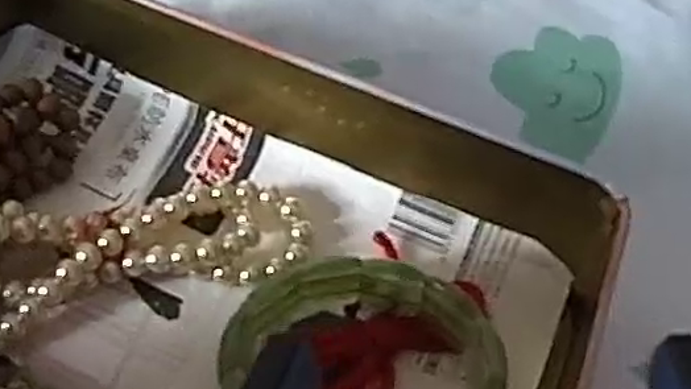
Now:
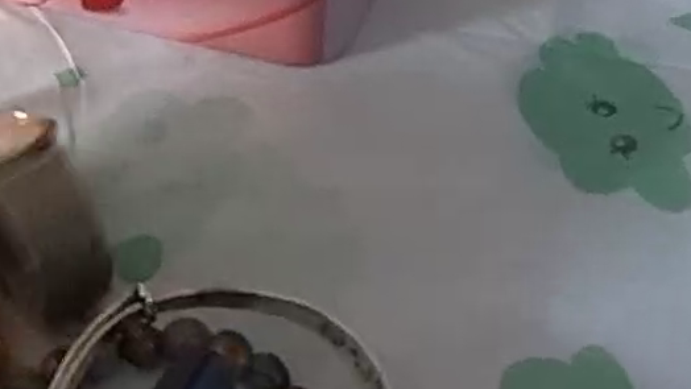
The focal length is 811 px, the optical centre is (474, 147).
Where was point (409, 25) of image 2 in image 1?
out of view
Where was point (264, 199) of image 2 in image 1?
out of view
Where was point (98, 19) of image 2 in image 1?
out of view
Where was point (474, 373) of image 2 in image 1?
out of view
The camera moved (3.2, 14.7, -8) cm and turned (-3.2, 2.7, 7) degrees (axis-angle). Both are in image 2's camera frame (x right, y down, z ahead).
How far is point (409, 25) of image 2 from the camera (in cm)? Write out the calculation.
In image 1: out of view, so can't triangulate
Estimated depth ≈ 21.8 cm
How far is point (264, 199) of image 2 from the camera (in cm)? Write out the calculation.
In image 1: out of view, so can't triangulate
Estimated depth ≈ 16.9 cm
